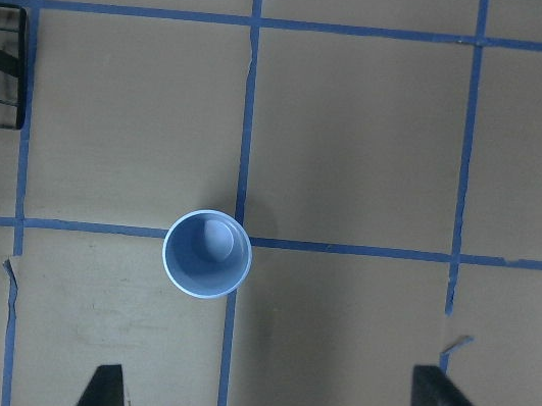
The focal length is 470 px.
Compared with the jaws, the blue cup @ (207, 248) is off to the left.
